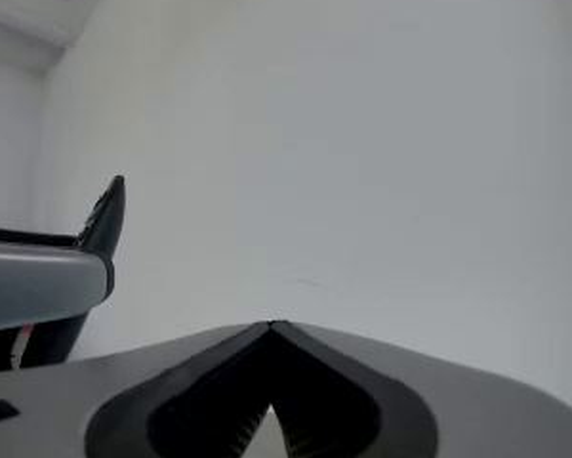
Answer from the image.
**Question:** How far does the camera sit from pixel (346, 266)?
**Answer:** about 47.3 centimetres

**Question:** Pixel (111, 2) and pixel (67, 65): which one is nearer to the camera?
**Answer:** pixel (111, 2)

**Question:** Which is more close to camera, pixel (267, 35) or pixel (481, 193)?
**Answer:** pixel (481, 193)

**Question:** Find the depth of pixel (452, 157).
**Answer:** about 38.9 centimetres

**Question:** Kindly provide the distance between pixel (67, 65) and pixel (267, 35).
**Answer:** about 119.5 centimetres

**Question:** Compute the depth of pixel (510, 88) in camera coordinates.
**Answer:** about 33.9 centimetres

**Question:** How far is it from pixel (452, 157) over to pixel (111, 2)?
**Answer:** about 137.4 centimetres

